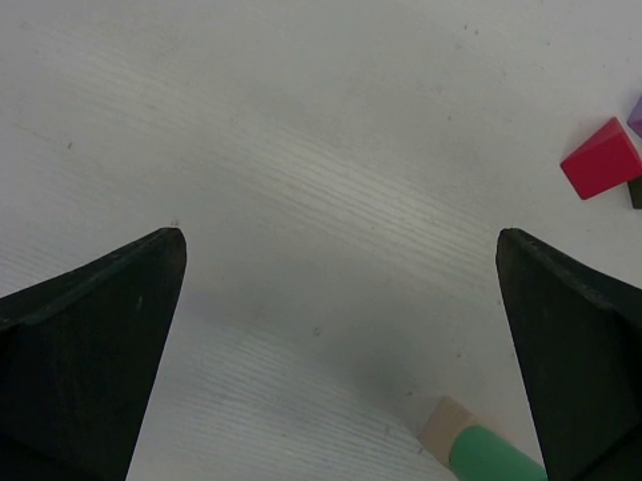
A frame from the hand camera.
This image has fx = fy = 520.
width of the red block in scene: 4cm.
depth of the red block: 32cm.
